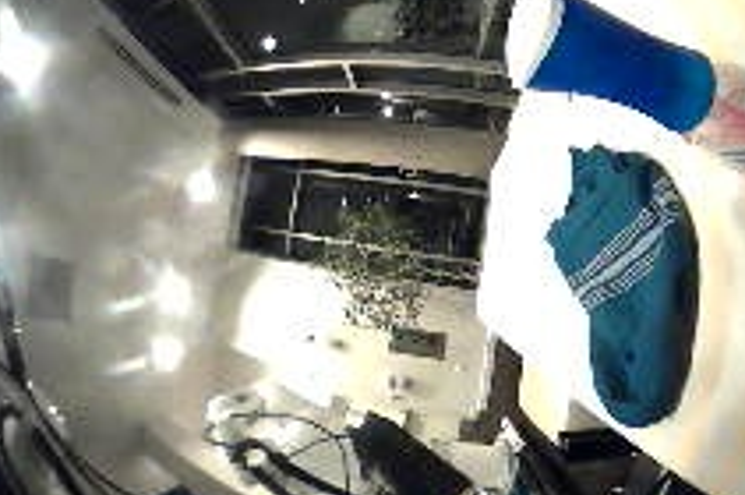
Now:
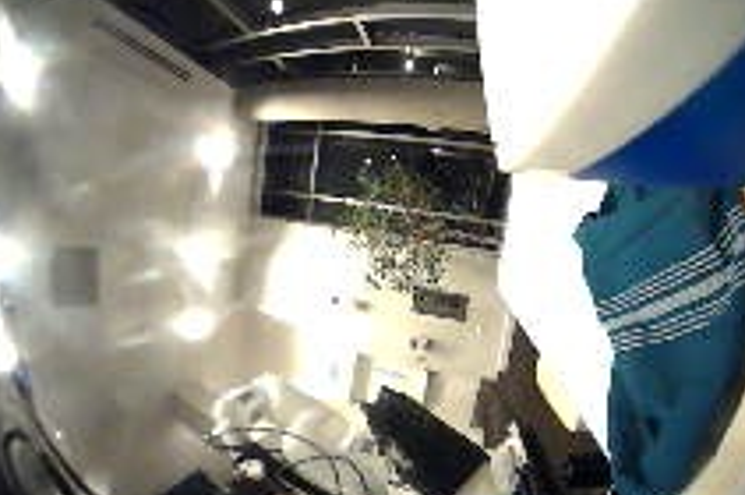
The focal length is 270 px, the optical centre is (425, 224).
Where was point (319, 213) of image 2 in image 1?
[297, 251]
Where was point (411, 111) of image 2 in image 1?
[390, 154]
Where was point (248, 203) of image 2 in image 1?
[227, 236]
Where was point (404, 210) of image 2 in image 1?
[382, 249]
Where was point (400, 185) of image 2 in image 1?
[378, 225]
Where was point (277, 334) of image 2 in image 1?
[248, 372]
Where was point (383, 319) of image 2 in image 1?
[360, 359]
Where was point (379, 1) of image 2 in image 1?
[364, 47]
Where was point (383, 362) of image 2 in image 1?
[359, 403]
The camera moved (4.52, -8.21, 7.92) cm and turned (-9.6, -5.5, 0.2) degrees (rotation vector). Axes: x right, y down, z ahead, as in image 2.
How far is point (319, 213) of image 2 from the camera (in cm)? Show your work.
Match in image 1: (297, 251)
Lens distortion: too large to triangulate
Depth: about 369.3 cm
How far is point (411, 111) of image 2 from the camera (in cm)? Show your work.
Match in image 1: (390, 154)
Lens distortion: small
Without the rotation = (390, 154) rotated by (9.6, 5.5, -0.2) degrees = (415, 104)
Parallax in y = 104 - 111 = -7 px, too small to triangulate
Depth: about 282.3 cm
